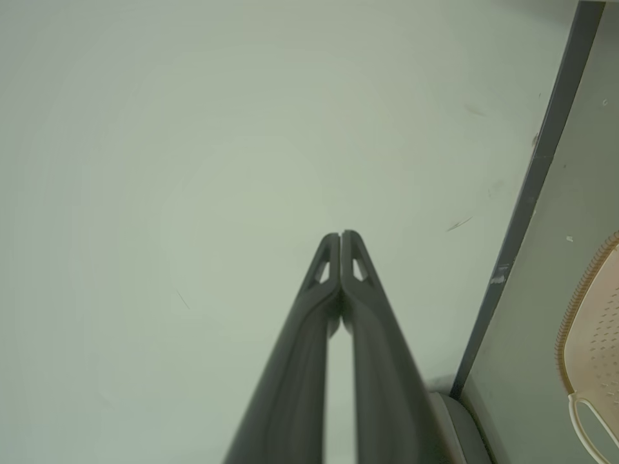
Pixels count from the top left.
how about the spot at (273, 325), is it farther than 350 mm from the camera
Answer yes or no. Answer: yes
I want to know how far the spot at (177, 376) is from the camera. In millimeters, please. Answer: 935 mm
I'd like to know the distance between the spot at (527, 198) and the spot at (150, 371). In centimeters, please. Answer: 104 cm
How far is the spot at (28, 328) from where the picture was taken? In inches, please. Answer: 30 in
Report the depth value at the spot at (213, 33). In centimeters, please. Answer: 42 cm
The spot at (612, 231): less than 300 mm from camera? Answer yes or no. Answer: no
